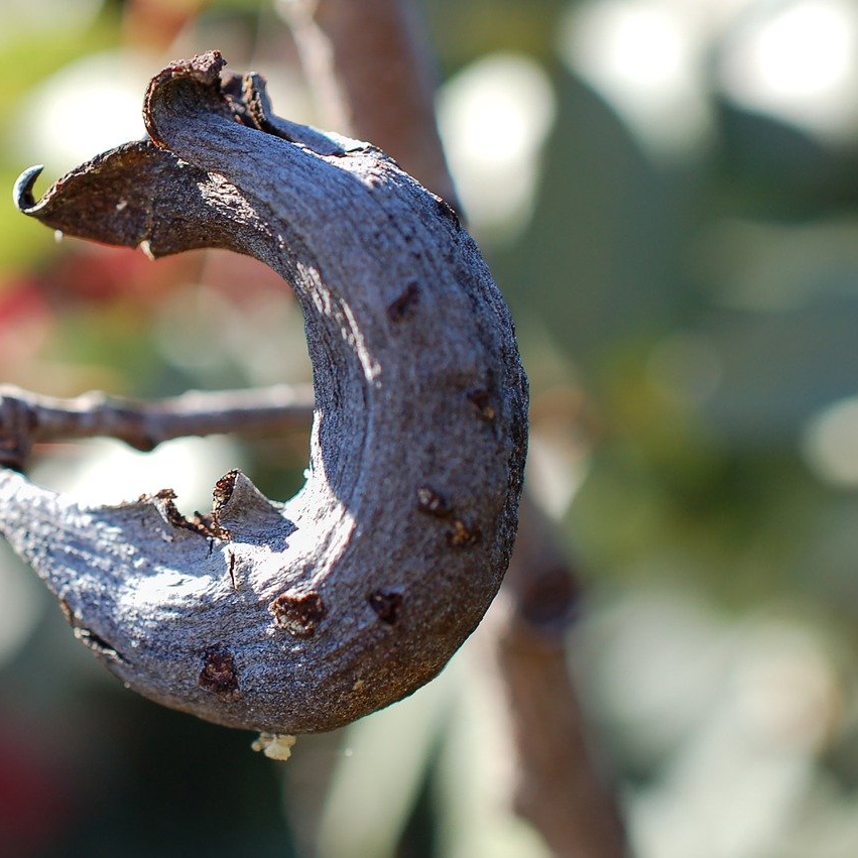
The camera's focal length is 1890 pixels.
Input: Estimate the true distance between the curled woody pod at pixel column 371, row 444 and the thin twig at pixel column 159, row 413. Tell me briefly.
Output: Estimated: 4.6 centimetres.
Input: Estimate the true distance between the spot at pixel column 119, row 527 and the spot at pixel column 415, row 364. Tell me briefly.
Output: Estimated: 2.4 centimetres.
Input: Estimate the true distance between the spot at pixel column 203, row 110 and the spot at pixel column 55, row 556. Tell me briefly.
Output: Estimated: 3.2 centimetres.
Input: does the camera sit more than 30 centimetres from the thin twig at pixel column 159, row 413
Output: no
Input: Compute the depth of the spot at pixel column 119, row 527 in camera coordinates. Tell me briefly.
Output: Roughly 12.7 centimetres from the viewpoint.
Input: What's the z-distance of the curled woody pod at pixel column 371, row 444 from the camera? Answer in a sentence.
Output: It's about 11.7 centimetres away.
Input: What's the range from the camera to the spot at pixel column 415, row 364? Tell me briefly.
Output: About 11.5 centimetres from the camera.
